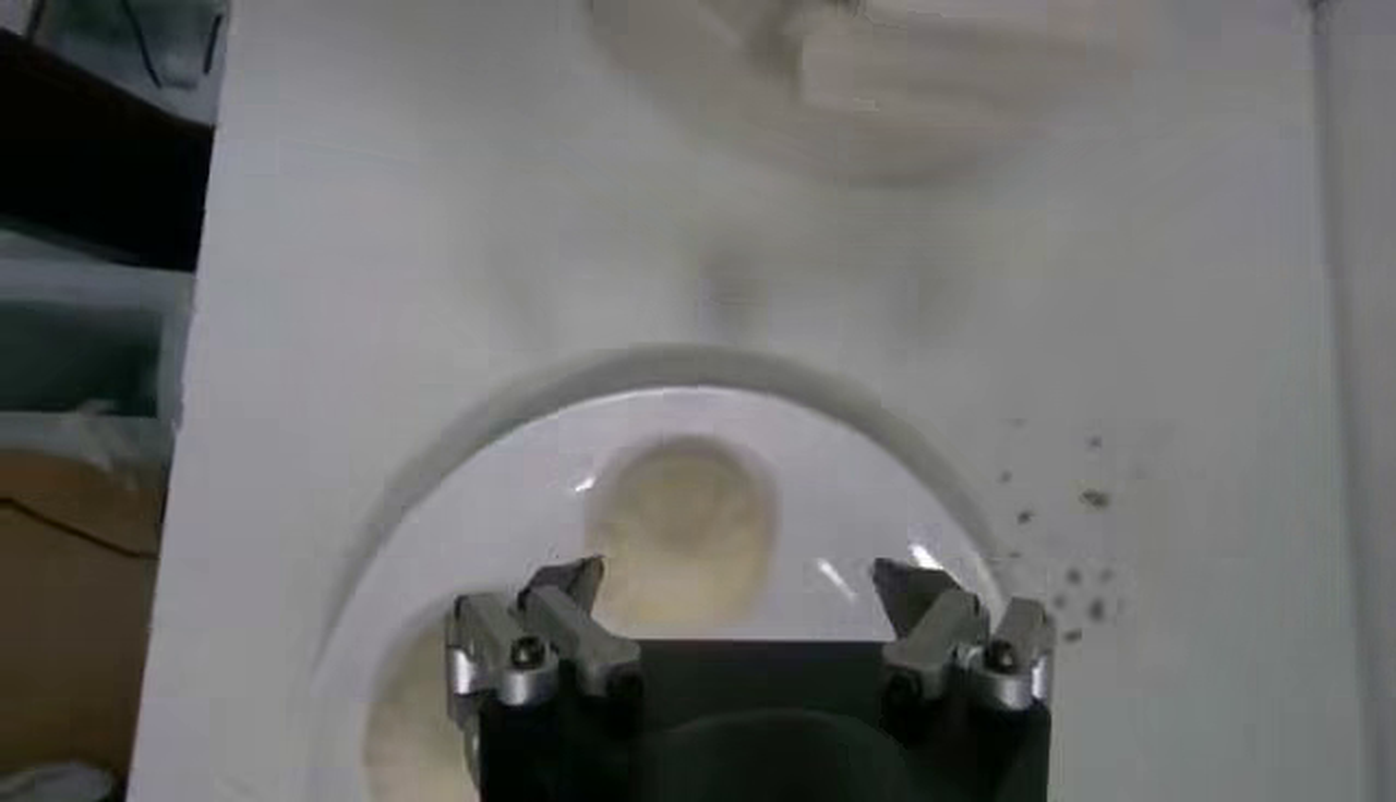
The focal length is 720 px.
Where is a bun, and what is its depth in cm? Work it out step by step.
Position in the image: (681, 521)
Opposite edges: (585, 539), (772, 529)
Apparent span = √((772 − 585)² + (539 − 529)²) = 187 px
Actual span ≈ 8.6 cm
Depth = focal length × actual span / apparent span = 720 × 8.6 / 187 = 33.1 cm
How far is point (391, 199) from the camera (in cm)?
33.1
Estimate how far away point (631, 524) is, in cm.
32.4
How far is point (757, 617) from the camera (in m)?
0.328
